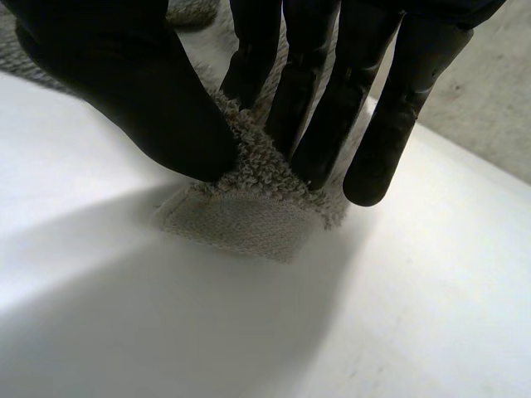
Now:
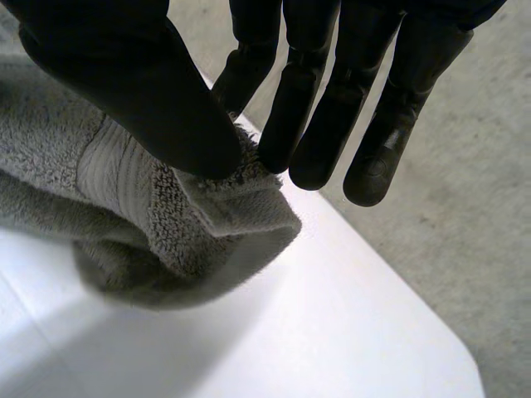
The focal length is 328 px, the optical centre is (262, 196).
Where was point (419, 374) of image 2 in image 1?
out of view
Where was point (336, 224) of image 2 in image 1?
[482, 165]
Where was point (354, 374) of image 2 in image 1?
out of view
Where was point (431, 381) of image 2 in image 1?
out of view
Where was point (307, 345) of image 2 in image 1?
out of view
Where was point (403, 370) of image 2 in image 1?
out of view
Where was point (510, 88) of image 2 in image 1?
out of view
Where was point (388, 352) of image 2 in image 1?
out of view
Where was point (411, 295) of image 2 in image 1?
out of view
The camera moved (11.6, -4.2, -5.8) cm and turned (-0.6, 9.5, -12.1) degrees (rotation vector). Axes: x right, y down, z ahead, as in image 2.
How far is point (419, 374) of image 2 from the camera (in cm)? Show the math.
Match in image 1: out of view, so can't triangulate
Estimated depth ≈ 40.9 cm
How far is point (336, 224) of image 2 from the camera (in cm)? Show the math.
Match in image 1: (482, 165)
Lens distortion: small
With the camera's turn undone = (482, 165) rotated by (0.6, -9.5, 12.1) degrees = (413, 202)
Shift in x = 413 − 336 = 77 px
Pixels from centre = 413 − 262 = 151 px
Depth = (focal length × move right − pixels from centre × move ahead) ÷ shift = (328 × 11.6 − 151 × (-5.8)) ÷ 77 = (3804.8 − (-875.8)) ÷ 77 = 4680.6 ÷ 77 = 60.8 cm
